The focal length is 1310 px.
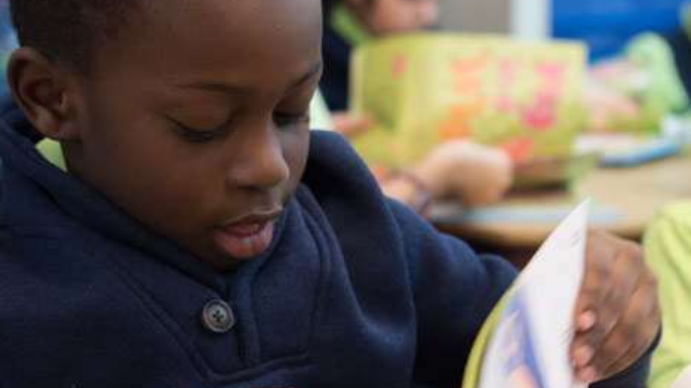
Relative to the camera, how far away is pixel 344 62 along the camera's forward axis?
2.72 meters

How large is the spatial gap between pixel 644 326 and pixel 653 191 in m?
1.28

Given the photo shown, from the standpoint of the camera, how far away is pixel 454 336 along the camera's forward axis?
3.69ft

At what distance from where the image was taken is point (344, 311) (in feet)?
3.36

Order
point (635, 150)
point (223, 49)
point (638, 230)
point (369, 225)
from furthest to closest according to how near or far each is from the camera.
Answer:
point (635, 150) > point (638, 230) > point (369, 225) > point (223, 49)

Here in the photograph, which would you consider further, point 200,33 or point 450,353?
point 450,353

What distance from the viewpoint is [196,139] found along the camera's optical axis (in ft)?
2.93

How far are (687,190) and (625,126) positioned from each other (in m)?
0.73

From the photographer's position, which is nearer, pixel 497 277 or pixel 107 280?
pixel 107 280

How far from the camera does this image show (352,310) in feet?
3.38

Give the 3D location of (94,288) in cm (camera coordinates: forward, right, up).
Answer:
(93, -18, -7)

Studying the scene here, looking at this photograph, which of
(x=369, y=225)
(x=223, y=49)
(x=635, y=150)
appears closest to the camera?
(x=223, y=49)

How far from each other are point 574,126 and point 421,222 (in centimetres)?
101

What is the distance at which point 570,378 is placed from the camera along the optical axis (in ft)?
2.63

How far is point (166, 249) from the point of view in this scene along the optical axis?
0.95m

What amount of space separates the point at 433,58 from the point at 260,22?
1125mm

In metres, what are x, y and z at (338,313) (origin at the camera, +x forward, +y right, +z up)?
(1.02, -0.01, -0.09)

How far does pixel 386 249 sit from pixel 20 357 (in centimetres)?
32

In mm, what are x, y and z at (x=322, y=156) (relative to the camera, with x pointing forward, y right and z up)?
(1107, -19, 32)

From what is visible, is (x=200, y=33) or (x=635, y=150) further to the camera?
(x=635, y=150)

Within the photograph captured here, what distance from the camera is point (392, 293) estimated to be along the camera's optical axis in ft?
3.52

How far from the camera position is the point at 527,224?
1865mm

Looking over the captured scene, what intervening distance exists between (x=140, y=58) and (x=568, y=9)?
4040mm
